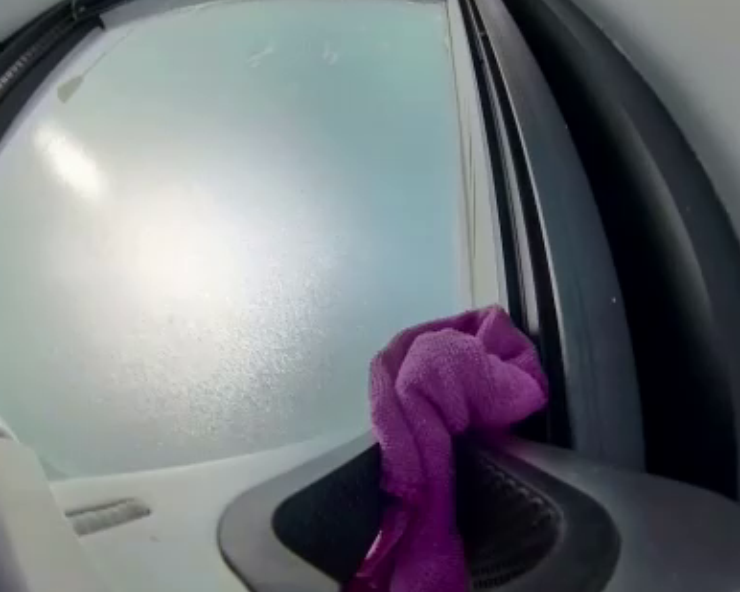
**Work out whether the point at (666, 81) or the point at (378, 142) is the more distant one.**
The point at (378, 142).

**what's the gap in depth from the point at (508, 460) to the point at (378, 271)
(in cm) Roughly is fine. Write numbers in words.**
Thirteen centimetres.

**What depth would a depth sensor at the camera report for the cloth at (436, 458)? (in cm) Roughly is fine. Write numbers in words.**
Nine centimetres.

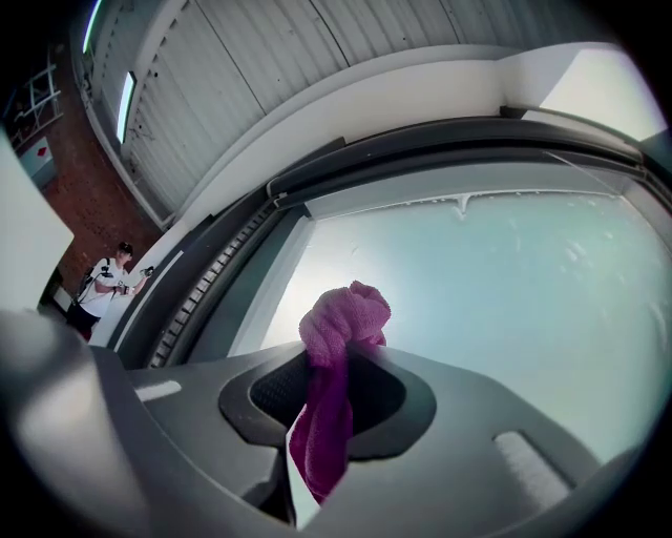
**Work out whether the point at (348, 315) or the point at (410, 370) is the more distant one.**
The point at (348, 315).

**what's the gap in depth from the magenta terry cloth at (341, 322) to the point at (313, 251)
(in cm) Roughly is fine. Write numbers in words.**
Seventeen centimetres.

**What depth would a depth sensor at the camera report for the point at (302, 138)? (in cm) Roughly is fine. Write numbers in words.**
Ninety centimetres.

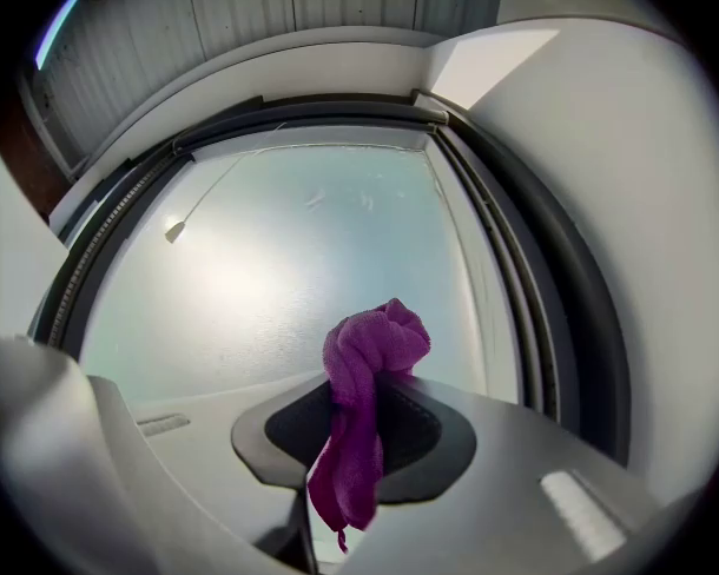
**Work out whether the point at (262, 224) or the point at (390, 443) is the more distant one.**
The point at (262, 224).

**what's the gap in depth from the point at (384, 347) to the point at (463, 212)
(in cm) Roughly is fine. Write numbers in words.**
Thirteen centimetres.

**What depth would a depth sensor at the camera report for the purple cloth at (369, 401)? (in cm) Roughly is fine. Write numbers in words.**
Nine centimetres.

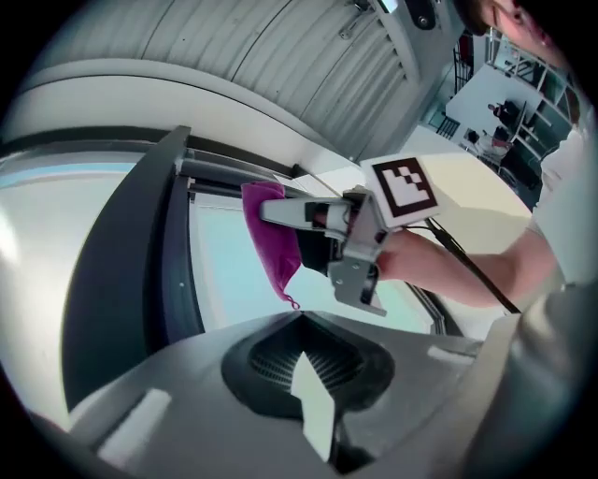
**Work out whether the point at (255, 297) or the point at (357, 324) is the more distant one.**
The point at (255, 297).

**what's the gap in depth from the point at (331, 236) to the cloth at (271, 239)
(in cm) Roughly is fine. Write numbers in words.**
Three centimetres.

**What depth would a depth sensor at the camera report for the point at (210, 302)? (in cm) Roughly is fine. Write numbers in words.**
Nineteen centimetres.

